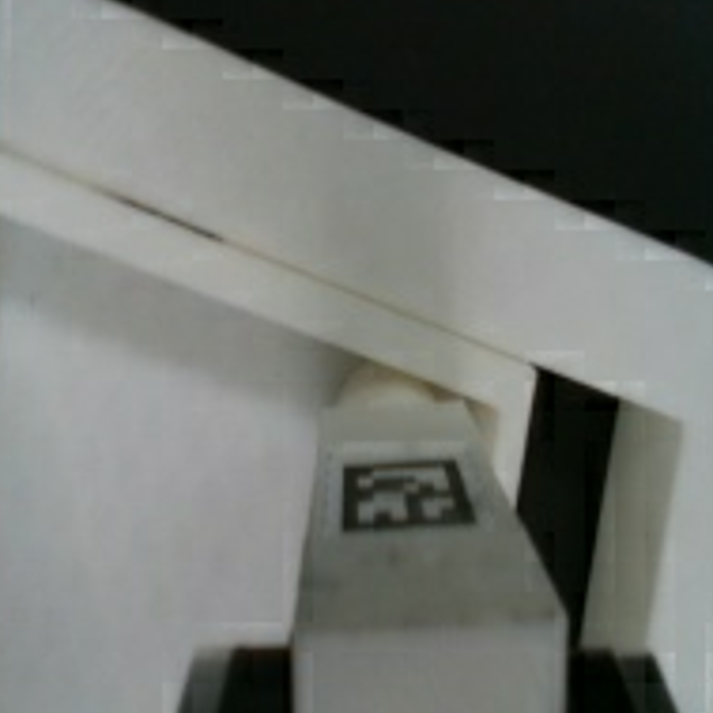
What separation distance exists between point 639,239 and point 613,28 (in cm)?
4.1

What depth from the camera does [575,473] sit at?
16.2 centimetres

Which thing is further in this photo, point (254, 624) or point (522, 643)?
point (254, 624)

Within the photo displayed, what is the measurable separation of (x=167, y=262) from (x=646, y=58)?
0.400ft

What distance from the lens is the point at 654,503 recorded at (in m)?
0.139

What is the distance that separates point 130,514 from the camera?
0.156m

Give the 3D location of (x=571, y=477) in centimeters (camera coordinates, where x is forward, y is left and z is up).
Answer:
(16.2, -5.9, -1.9)

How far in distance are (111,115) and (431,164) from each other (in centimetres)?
6.5

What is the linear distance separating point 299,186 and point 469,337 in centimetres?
4.1

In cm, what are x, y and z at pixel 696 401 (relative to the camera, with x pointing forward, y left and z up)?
(13.2, -7.6, -0.6)

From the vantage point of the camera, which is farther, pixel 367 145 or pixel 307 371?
pixel 307 371

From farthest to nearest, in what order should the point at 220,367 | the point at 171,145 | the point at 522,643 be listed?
1. the point at 220,367
2. the point at 171,145
3. the point at 522,643

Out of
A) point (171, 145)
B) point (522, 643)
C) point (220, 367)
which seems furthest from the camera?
point (220, 367)

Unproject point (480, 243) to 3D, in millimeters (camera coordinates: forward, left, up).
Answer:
(127, -27, 14)

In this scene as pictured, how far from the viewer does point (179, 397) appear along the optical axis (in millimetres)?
153

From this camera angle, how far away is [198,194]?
4.88 inches

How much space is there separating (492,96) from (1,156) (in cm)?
11.1

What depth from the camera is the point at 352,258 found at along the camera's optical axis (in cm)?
12.6

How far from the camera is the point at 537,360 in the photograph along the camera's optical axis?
0.130 meters

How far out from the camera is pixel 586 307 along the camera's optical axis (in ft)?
0.423

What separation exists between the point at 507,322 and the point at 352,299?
0.034 meters

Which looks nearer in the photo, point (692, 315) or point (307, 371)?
point (692, 315)

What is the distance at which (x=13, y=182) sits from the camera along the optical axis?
0.123 metres
